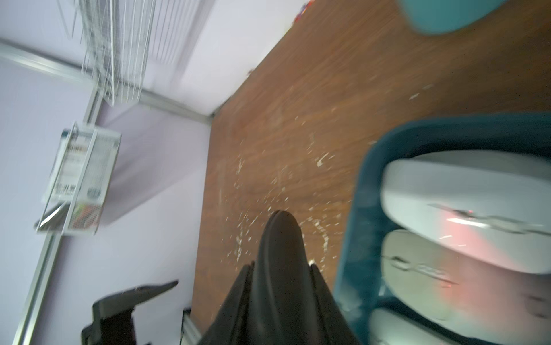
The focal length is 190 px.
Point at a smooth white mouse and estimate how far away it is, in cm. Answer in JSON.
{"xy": [471, 199], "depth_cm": 12.9}
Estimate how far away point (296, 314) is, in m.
0.059
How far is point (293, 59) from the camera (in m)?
0.418
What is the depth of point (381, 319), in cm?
19.1
